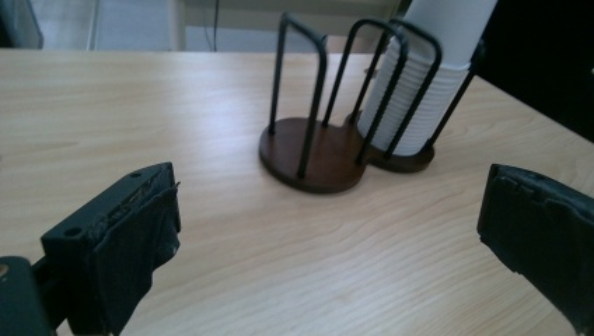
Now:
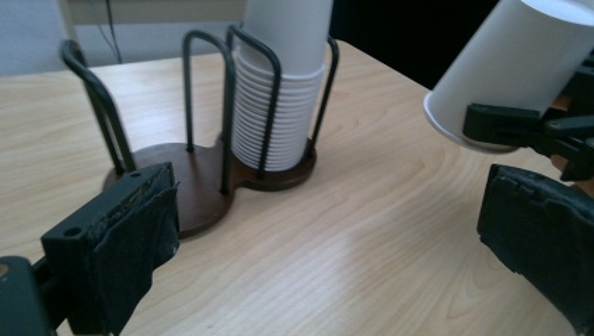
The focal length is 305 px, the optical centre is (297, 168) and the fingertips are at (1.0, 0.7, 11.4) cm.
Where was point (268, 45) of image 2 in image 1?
[431, 35]
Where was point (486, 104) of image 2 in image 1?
out of view
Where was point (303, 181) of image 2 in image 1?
[421, 169]
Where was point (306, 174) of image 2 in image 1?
[425, 164]
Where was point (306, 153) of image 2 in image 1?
[426, 145]
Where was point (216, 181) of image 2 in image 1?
[349, 154]
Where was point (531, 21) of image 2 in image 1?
out of view
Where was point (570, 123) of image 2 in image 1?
out of view
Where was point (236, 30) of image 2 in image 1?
[401, 20]
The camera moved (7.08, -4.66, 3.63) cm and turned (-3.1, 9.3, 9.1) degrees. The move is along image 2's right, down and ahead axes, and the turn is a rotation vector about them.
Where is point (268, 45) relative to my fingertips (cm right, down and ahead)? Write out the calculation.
Same point in image 1: (431, 35)
Lens distortion: small
With the camera's turn undone = (431, 35) rotated by (3.1, -9.3, -9.1) degrees = (355, 7)
Parallax in x = 355 - 268 = 87 px
Pixels from centre = 355 - 297 = 58 px
Depth = (focal length * move right - pixels from centre * move ahead) / parallax = (305 * 7.08 - 58 * 3.63) / 87 = (2159.4 - 210.54) / 87 = 1948.86 / 87 = 22.4 cm
Right of the camera = (x - centre x) * depth / focal length = (268 - 297) * 22.4 / 305 = -2.1 cm
Down from the camera = (y - centre y) * depth / focal length = (45 - 168) * 22.4 / 305 = -9.0 cm
From the fingertips = (right, down, depth) - fingertips = (-2.1, -9.0, 22.4) - (1.0, 0.7, 11.4) = (-3.1, -9.7, 11.0) cm
Would closing now pinch that exact spot? no
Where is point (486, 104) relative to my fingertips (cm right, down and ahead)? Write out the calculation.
Same point in image 1: out of view, so can't triangulate
Depth by eye: about 19.8 cm
Right of the camera = (x - centre x) * depth / focal length = (486 - 297) * 19.8 / 305 = 12.3 cm
Down from the camera = (y - centre y) * depth / focal length = (104 - 168) * 19.8 / 305 = -4.2 cm
From the fingertips = (right, down, depth) - fingertips = (12.3, -4.2, 19.8) - (1.0, 0.7, 11.4) = (11.3, -4.9, 8.4) cm
Would closing now pinch that exact spot? no
